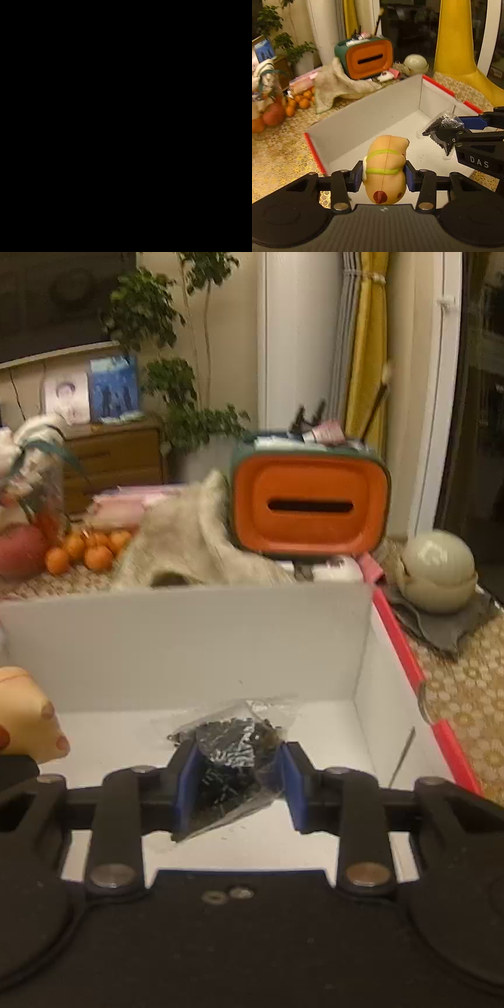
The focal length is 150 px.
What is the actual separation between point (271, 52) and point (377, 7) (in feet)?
4.169

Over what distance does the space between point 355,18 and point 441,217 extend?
1627 mm

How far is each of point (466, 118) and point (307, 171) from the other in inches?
12.73

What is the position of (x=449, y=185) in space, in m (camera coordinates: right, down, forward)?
(0.047, 0.040, 0.082)

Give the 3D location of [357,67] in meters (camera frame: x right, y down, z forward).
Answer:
(-0.070, -0.200, 0.460)

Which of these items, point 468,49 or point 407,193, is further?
point 468,49

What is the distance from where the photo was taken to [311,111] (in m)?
0.431

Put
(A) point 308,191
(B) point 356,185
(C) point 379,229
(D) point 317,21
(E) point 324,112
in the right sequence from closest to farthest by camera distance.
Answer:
(C) point 379,229 → (A) point 308,191 → (B) point 356,185 → (E) point 324,112 → (D) point 317,21

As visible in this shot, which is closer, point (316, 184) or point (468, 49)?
point (316, 184)

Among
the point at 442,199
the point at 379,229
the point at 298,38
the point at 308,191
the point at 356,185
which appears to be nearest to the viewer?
the point at 379,229

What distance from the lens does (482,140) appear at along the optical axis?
9.9 centimetres

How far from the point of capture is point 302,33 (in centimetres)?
123.5

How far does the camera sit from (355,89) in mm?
437

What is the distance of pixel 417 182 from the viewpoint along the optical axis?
0.310ft

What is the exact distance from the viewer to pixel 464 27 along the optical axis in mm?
378

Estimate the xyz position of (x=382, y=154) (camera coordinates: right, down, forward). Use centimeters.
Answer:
(0.4, 2.5, 12.6)

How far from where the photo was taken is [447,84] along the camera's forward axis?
0.470m

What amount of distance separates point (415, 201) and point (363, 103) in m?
0.203

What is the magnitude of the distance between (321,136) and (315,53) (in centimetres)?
158.7

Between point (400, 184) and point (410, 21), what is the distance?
251.7 cm

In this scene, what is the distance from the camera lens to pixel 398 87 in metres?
0.291

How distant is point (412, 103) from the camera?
35.2 cm
